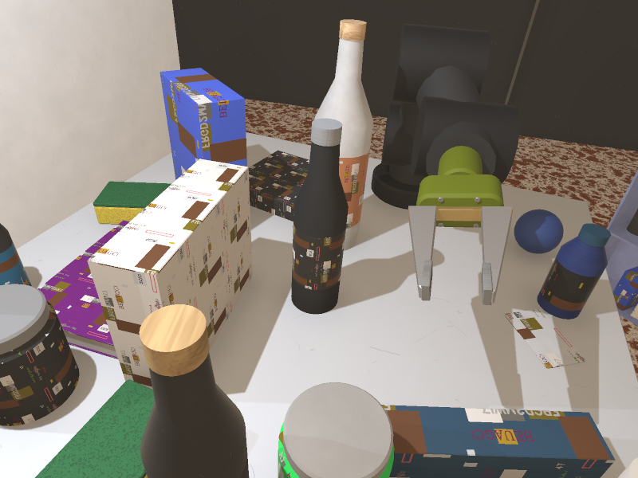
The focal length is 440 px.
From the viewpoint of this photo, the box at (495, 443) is 37.0 cm away.
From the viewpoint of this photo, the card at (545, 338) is 52.6 cm away.
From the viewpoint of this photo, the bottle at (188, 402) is 21.7 cm away.
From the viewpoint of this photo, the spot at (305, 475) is 28.7 cm away.
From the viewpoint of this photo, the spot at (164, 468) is 23.3 cm away.
